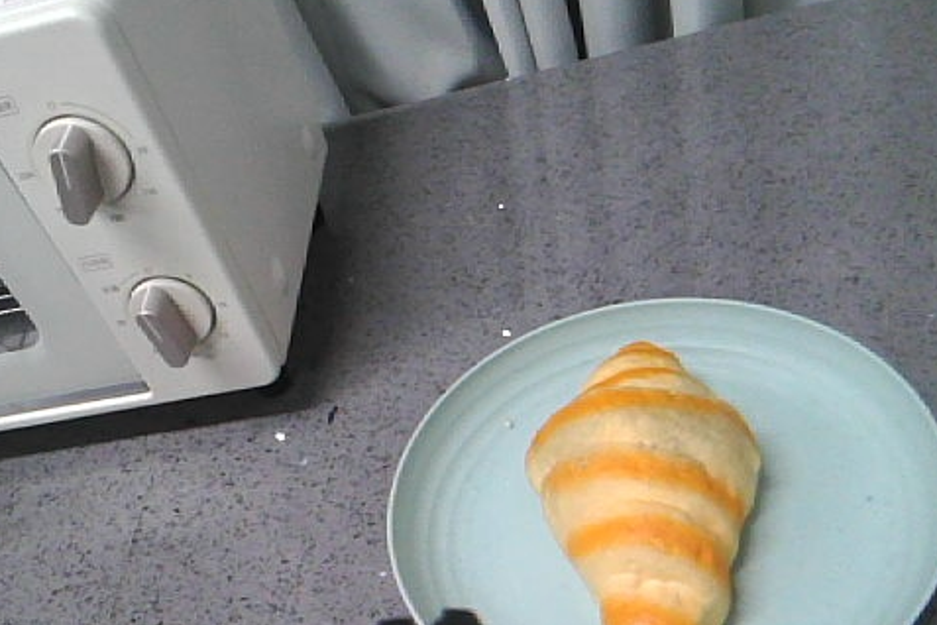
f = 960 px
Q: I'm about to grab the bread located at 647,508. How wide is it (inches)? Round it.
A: I'd put it at 3 inches.
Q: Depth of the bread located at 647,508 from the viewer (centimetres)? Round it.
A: It's 32 centimetres away.
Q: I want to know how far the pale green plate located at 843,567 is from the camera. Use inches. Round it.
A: About 13 inches from the camera.
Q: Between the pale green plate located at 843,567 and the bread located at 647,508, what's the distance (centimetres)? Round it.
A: About 7 centimetres apart.
